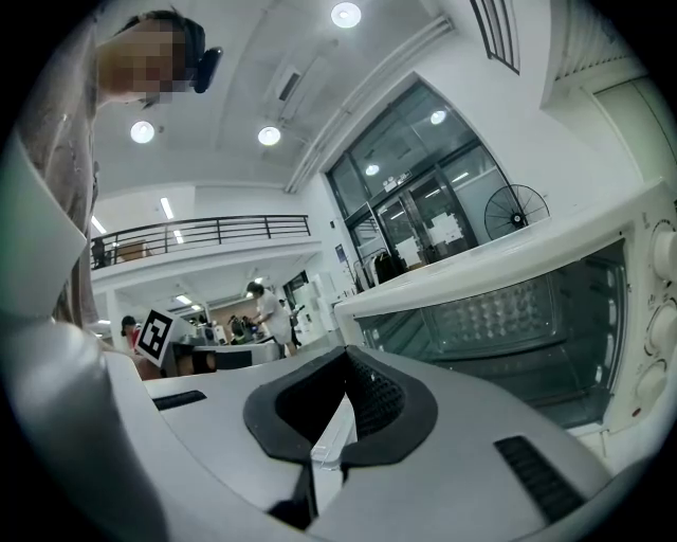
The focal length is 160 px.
Operator: Let me know the depth of point [340, 173].
(A) 13.0 feet
(B) 3.3 feet
(C) 1.7 feet
(D) 6.6 feet
Robot: (A)
Operator: how far away is point [334, 290] from the camera in this shot
(A) 14.5 feet
(B) 31.4 feet
(C) 68.2 feet
Robot: (A)
Operator: camera to point [430, 163] longer than camera to point [221, 166]?
(A) No
(B) Yes
Robot: (A)
Operator: Which is more close to camera, point [390, 258] or point [483, 208]?
(A) point [390, 258]
(B) point [483, 208]
Robot: (B)
Operator: Give the depth of point [207, 247] relative to the camera.
(A) 18.9 feet
(B) 39.6 feet
(C) 82.7 feet
(D) 9.1 feet
Robot: (D)
